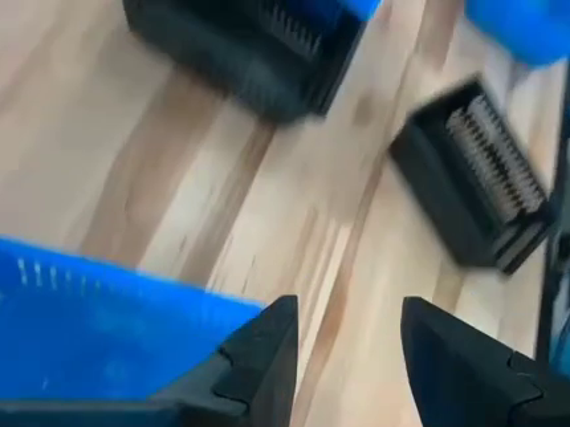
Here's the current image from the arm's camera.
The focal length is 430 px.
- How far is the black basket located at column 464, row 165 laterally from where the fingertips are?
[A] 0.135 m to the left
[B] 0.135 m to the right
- [B] 0.135 m to the right
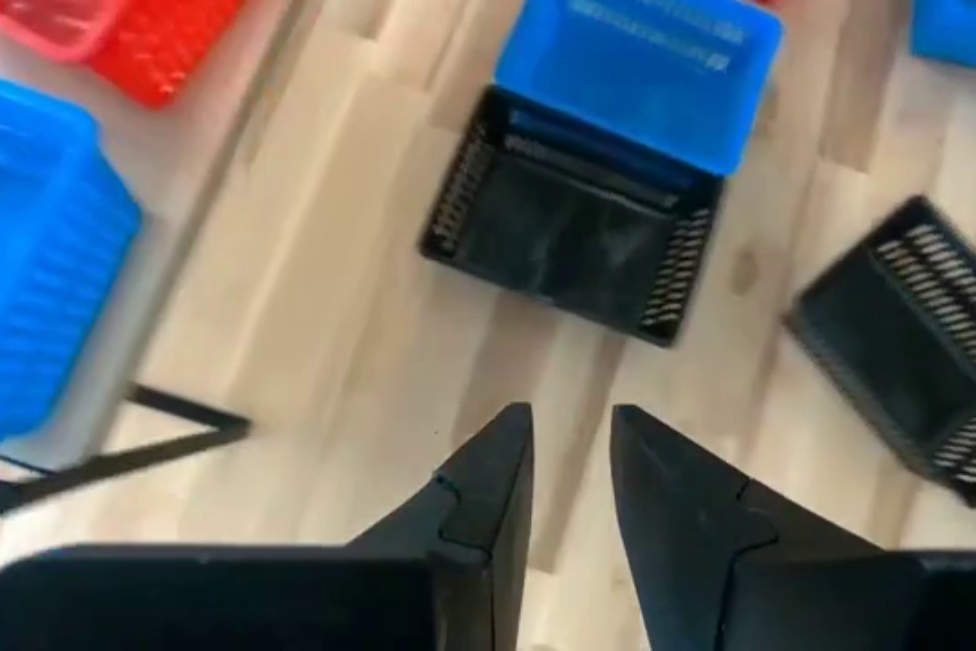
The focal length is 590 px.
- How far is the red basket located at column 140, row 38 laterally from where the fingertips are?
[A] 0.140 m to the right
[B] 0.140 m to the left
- [B] 0.140 m to the left
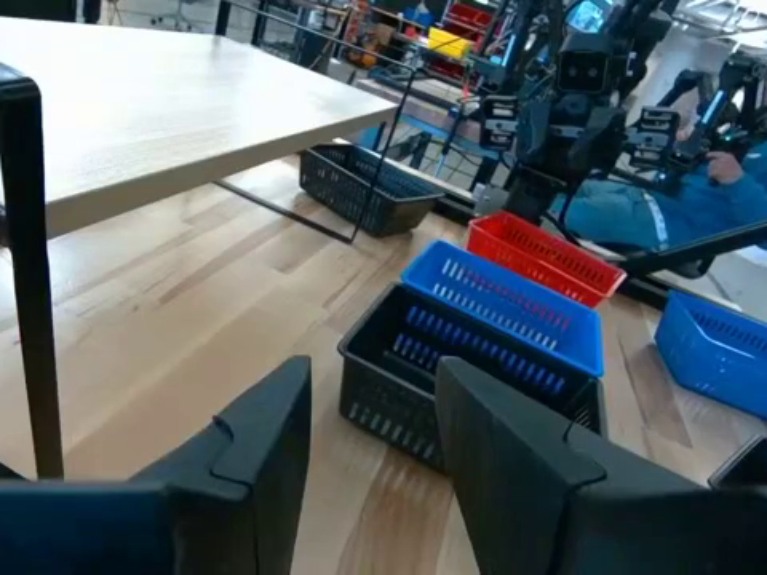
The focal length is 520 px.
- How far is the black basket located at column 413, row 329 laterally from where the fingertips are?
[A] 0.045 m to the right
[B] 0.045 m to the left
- [A] 0.045 m to the right
